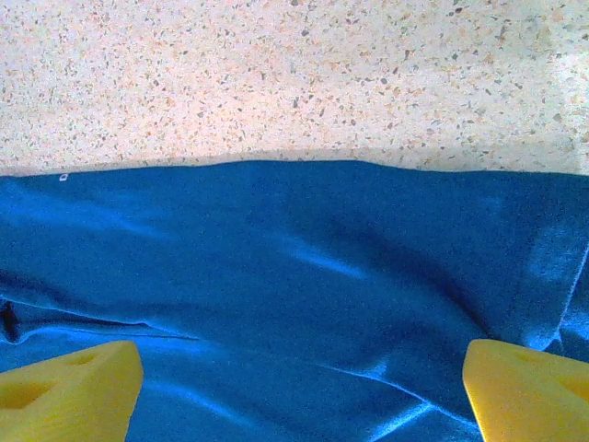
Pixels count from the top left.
Prompt: In the actual world, the spot at (257, 276) is how far from the blue cloth seen at (304, 276)? No need to be exact.
Response: about 3 cm

Prompt: The blue cloth seen at (304, 276) closer than 30 cm to the lens? Reply YES or NO.
Response: YES

Prompt: Is the spot at (310, 108) farther from the camera than the spot at (31, 242), or is it the other way around?
Response: the spot at (31, 242)

Prompt: In this image, which is closer: the spot at (386, 425) or the spot at (221, 387)?
Response: the spot at (386, 425)

Prompt: Would you say the spot at (352, 90) or the spot at (73, 59) is farther from the camera?
Response: the spot at (73, 59)

Prompt: Distance, the spot at (386, 425) to the spot at (73, 59)? No need to be exact.
Response: about 31 cm

